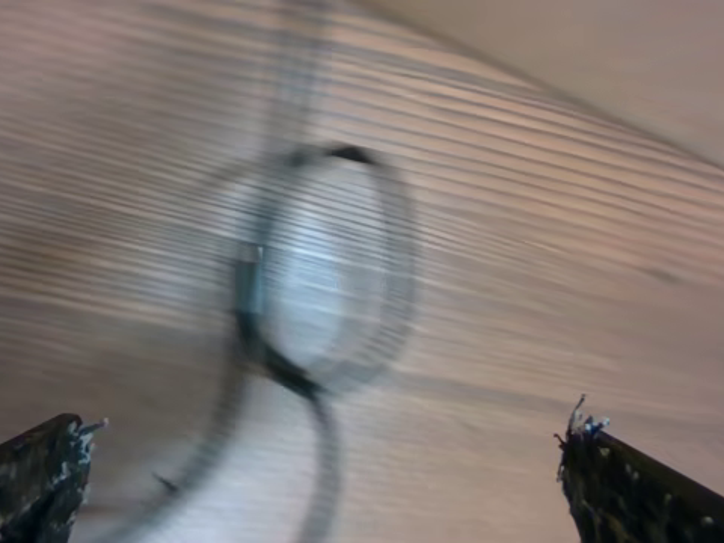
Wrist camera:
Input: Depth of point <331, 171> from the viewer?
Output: 22.6 cm
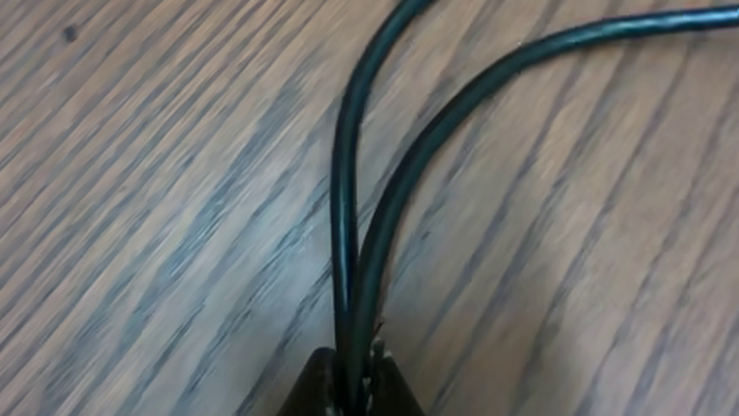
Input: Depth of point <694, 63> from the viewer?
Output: 11.7 cm
